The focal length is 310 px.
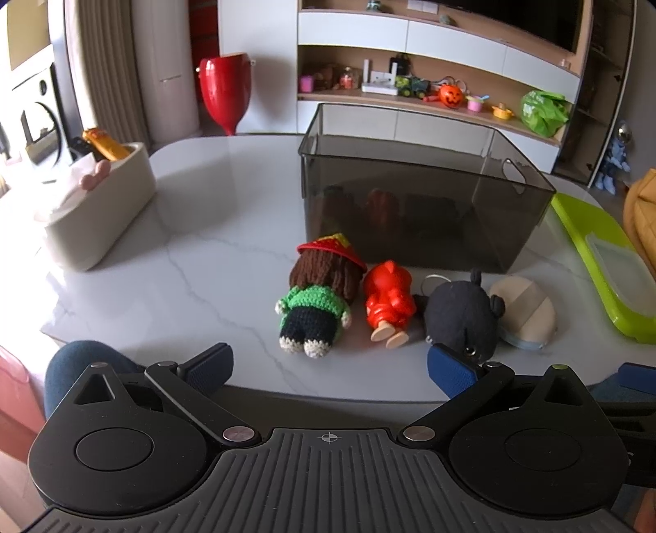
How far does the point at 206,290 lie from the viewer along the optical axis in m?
0.343

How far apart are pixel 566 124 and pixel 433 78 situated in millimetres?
928

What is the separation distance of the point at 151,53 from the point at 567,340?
2020 mm

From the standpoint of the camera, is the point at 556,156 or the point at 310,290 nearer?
the point at 310,290

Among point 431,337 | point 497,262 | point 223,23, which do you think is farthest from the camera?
point 223,23

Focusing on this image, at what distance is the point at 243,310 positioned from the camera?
32.7cm

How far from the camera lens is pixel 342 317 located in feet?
0.936

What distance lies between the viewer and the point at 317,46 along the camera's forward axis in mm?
1494

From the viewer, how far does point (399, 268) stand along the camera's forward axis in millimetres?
311

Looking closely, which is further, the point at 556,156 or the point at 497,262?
the point at 556,156

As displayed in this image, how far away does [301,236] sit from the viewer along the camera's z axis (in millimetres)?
416

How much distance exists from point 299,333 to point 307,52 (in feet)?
6.154

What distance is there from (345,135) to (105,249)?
15.98 inches

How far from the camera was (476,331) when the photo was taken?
24.0 cm

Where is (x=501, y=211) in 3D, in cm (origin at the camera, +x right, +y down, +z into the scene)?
(19.2, -7.0, 29.7)

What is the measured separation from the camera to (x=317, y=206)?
31.6 cm

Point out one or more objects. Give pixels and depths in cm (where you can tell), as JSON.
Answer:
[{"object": "black plush", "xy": [461, 318], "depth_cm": 24.9}, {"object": "red figurine", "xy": [388, 304], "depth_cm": 28.5}, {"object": "crochet doll", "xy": [318, 306], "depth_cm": 28.2}, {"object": "smoky transparent bin", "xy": [410, 230]}, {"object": "cream caddy", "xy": [99, 213], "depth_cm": 34.5}, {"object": "beige round pouch", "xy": [527, 312], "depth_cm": 28.4}]

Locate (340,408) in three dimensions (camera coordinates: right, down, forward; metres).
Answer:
(0.011, 0.119, 0.257)
